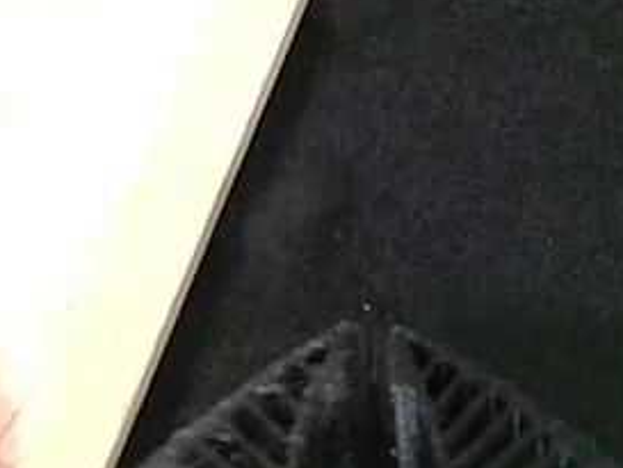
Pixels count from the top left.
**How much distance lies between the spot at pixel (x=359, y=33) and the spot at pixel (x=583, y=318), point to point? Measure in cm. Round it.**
~5 cm

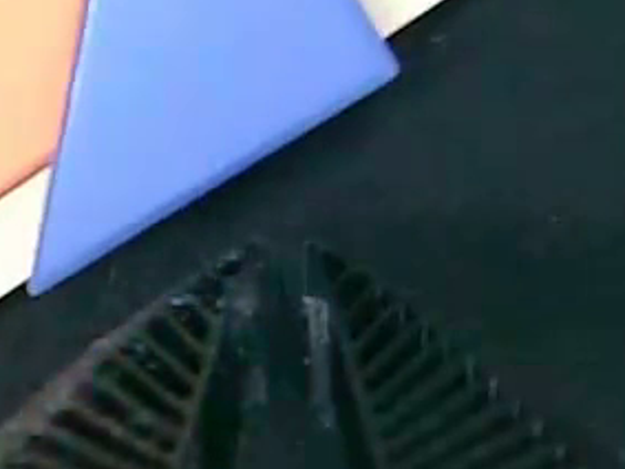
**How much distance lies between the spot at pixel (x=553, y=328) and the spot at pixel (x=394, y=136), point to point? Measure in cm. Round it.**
~4 cm

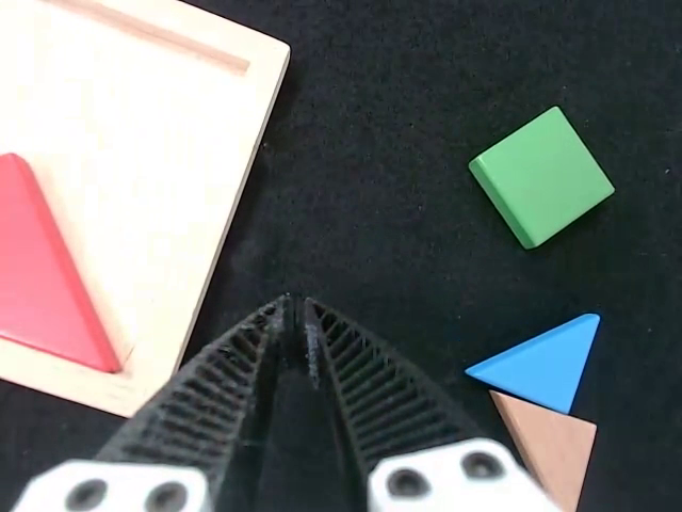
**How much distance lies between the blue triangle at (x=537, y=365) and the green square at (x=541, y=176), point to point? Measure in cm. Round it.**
~6 cm

